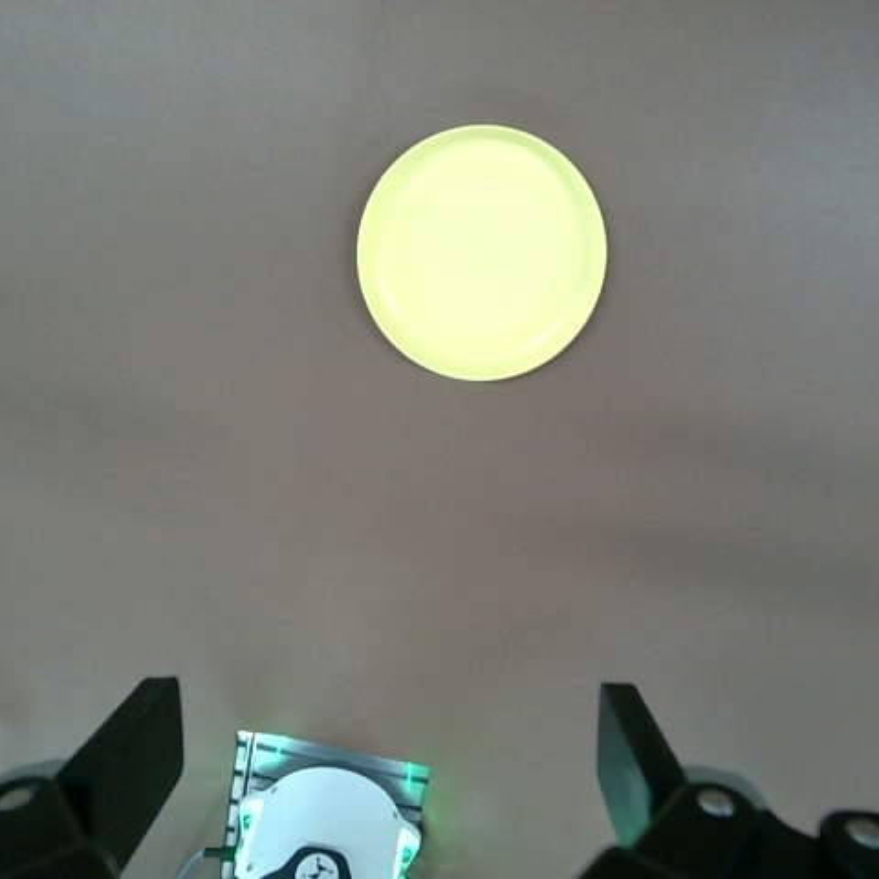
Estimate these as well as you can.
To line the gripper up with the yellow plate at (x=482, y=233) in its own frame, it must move 17.3cm up.
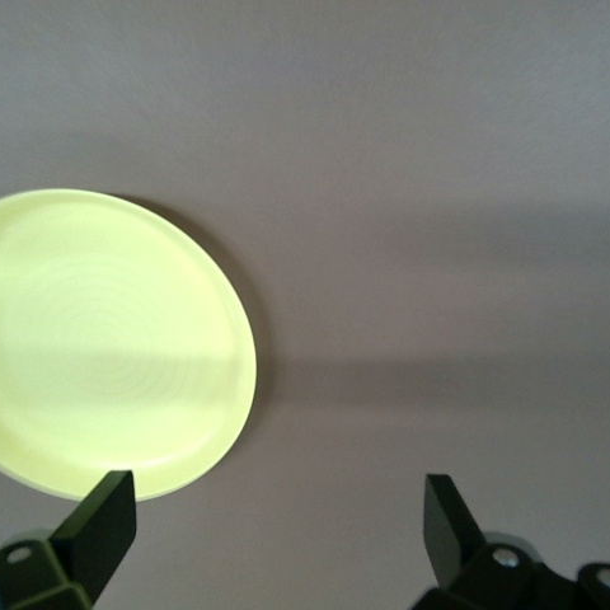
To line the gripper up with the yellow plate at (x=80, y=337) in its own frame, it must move 2.8cm up.
